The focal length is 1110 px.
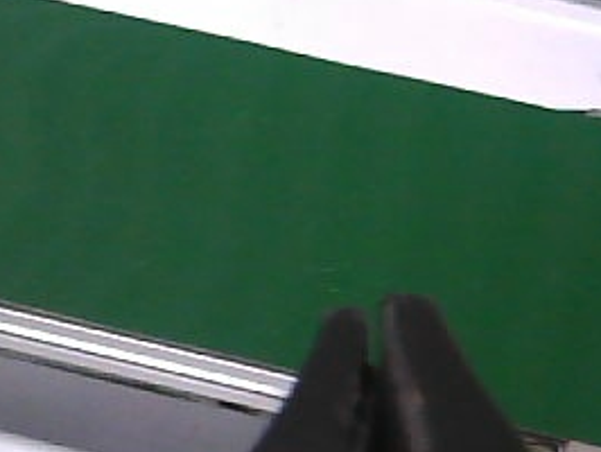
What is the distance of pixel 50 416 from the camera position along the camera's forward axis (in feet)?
1.29

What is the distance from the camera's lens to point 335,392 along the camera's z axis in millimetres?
94

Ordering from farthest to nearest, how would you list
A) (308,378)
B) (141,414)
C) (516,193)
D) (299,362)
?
(516,193), (141,414), (299,362), (308,378)

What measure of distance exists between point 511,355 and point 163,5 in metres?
0.30

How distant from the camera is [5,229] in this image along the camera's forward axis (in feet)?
1.23

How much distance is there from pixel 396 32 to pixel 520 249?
216 millimetres

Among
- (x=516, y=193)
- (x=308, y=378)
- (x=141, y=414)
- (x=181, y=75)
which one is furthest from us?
(x=181, y=75)

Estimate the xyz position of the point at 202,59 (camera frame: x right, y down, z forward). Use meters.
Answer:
(-0.039, -0.065, 0.438)

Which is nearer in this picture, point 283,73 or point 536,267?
point 536,267

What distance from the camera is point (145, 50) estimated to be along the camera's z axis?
0.44 metres

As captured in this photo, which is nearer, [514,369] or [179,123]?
[514,369]

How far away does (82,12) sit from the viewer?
1.477 ft

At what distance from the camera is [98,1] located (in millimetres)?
572

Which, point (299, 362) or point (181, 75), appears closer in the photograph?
point (299, 362)

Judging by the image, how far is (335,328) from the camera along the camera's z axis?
0.10 metres

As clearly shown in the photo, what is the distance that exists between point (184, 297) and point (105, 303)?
2.4cm

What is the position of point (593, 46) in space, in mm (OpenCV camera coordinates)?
(155, -94, 575)

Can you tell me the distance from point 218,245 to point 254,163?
40 millimetres

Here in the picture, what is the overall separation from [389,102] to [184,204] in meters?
0.09

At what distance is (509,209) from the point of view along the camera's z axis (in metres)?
0.40

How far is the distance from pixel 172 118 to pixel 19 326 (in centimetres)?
9.8

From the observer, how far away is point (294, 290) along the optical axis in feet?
1.20

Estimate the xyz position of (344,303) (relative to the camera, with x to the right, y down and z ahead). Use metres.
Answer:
(0.014, 0.025, 0.364)
